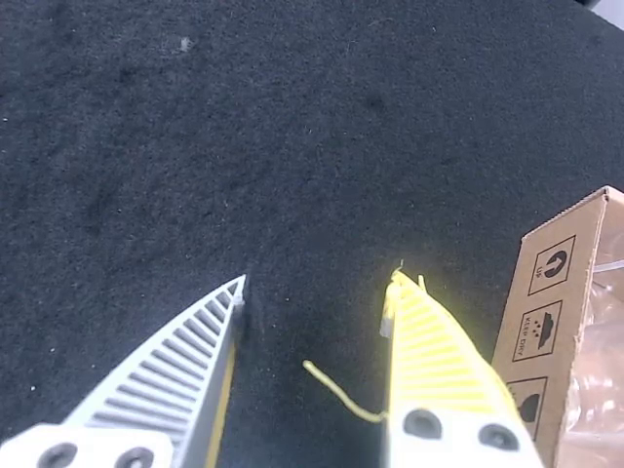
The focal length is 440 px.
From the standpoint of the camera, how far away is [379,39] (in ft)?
0.883

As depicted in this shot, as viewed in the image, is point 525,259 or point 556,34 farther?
point 556,34

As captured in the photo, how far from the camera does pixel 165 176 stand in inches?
7.89

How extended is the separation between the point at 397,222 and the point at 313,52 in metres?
0.111

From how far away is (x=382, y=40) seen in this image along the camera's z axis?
269 mm

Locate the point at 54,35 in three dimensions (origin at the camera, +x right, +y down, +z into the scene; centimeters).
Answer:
(-12.1, -9.5, 21.8)

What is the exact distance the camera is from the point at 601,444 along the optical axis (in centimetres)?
18.8

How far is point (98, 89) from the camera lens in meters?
0.211

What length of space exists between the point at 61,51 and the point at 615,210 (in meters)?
0.255

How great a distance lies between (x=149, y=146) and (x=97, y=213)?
39mm

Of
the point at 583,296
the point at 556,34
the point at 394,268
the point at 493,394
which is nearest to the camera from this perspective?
the point at 493,394

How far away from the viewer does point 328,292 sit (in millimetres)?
195

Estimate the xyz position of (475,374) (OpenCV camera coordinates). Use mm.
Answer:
(36, 30, 91)

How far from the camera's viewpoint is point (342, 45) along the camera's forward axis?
0.852ft

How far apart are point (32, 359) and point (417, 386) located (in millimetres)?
140

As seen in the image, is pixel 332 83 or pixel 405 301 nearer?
pixel 405 301

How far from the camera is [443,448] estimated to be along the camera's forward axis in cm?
7.2

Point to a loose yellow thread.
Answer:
(338,393)
